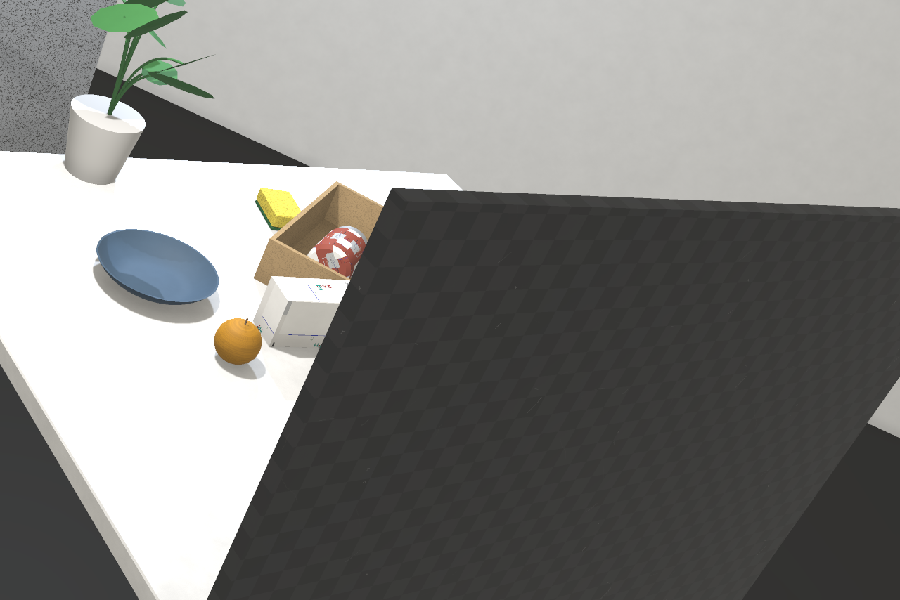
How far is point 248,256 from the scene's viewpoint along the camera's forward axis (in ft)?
6.924

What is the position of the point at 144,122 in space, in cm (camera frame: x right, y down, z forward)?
(-48.3, -28.1, 210.7)

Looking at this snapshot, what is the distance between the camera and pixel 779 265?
61.58 inches

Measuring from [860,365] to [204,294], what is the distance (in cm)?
94.7

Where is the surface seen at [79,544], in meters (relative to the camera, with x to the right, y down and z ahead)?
(-0.739, 0.488, 2.653)

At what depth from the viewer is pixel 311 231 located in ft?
7.415

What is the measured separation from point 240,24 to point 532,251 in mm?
3327

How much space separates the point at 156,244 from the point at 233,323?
24.4 cm

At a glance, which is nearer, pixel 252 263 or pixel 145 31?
pixel 145 31

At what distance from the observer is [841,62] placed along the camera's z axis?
4156mm

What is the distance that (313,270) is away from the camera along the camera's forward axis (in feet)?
6.650

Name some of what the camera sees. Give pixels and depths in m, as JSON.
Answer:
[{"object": "sponge", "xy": [276, 207], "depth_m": 2.219}, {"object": "jar", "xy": [340, 250], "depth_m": 2.085}]

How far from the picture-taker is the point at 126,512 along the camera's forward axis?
1.515 meters

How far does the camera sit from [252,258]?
2.109 metres

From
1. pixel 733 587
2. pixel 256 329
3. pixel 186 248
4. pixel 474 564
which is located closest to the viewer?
pixel 474 564

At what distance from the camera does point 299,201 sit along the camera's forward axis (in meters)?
2.343

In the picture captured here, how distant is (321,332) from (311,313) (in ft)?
0.152

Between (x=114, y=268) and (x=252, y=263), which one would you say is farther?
(x=252, y=263)
